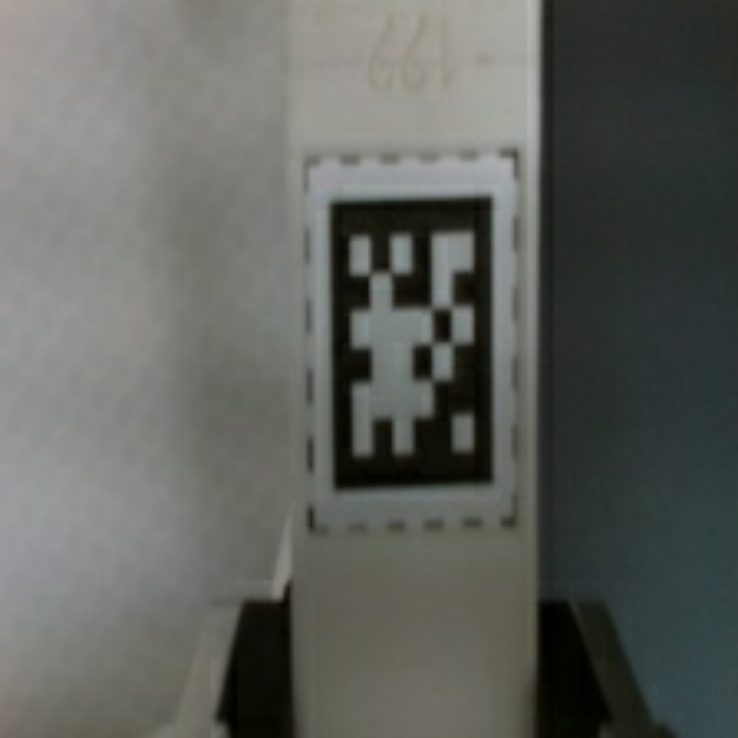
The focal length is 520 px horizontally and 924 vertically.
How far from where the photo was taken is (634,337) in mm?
155

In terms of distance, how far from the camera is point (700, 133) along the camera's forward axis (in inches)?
6.01

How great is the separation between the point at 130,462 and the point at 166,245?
3.6 centimetres

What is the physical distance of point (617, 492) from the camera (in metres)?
0.157

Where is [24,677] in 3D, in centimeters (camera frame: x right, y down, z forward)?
(-9.9, 5.0, 14.8)

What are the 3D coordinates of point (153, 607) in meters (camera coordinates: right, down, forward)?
(-0.063, 0.040, 0.150)

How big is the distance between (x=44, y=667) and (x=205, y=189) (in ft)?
0.293

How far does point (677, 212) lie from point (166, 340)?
0.489ft

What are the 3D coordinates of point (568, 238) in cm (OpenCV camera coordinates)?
(5.6, -2.0, 15.1)

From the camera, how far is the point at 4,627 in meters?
0.146

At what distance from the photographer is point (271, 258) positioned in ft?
0.480

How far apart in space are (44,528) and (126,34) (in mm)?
80

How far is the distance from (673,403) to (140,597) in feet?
0.525

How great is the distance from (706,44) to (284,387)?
13.4 centimetres

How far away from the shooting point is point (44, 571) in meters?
0.147

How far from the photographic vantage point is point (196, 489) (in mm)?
149

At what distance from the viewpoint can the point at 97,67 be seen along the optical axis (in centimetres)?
14.1

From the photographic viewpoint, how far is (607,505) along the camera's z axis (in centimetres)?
15.7
